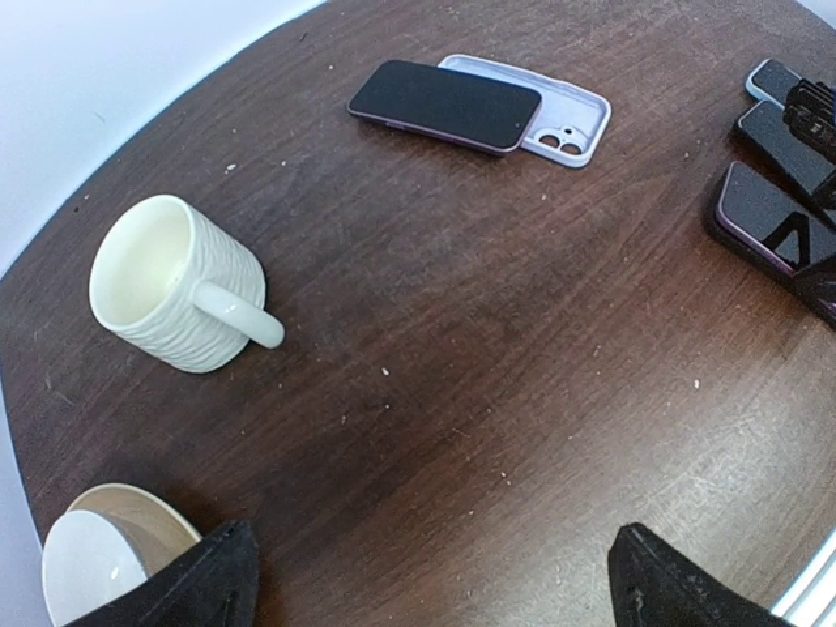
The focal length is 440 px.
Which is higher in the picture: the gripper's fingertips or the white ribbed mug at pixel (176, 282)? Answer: the white ribbed mug at pixel (176, 282)
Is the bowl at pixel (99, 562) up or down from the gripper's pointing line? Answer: down
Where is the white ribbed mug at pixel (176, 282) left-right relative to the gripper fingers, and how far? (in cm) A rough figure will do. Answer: left by 14
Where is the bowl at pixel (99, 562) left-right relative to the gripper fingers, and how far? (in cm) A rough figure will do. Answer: left by 20
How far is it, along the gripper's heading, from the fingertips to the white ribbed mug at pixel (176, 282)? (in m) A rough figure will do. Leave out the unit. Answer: 0.14
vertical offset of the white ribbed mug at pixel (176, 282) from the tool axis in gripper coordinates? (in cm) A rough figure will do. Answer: up by 2
